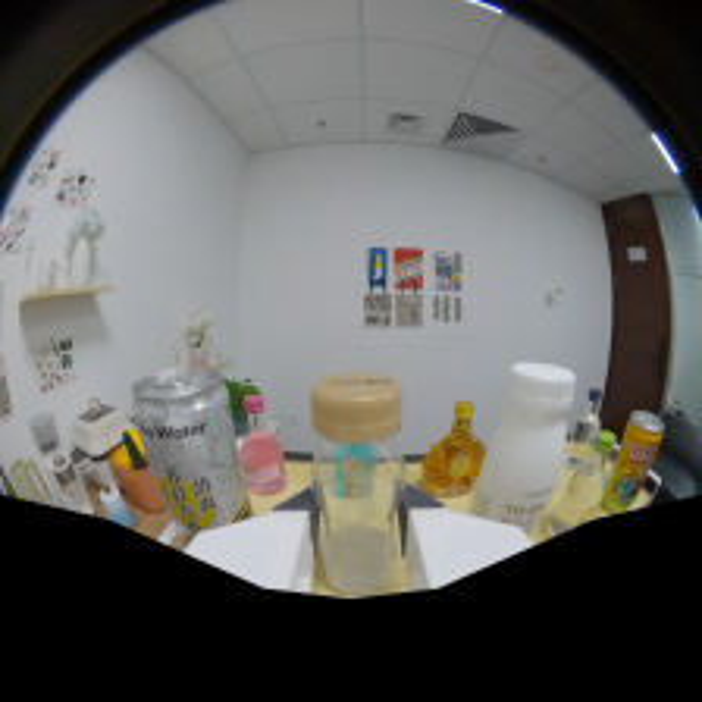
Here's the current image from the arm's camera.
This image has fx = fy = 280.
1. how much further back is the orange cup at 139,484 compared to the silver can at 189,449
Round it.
Depth difference is 35 centimetres.
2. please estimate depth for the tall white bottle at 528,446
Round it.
It's roughly 11 centimetres from the lens.
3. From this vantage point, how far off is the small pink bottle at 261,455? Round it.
Roughly 23 centimetres.
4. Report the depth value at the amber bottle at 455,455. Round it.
Estimated at 22 centimetres.
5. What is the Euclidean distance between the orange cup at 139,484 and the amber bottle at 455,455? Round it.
Roughly 70 centimetres.
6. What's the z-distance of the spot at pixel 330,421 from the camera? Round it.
I'd estimate 9 centimetres.
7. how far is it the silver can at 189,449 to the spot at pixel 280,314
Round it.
About 190 centimetres.
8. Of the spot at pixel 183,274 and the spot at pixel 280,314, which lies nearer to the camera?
the spot at pixel 183,274
